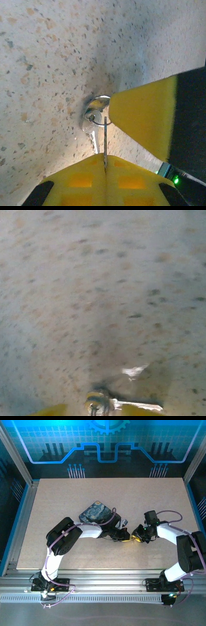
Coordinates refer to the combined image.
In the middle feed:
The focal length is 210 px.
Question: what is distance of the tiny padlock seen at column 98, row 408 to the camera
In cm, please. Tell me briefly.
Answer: Looks like 10.8 cm.

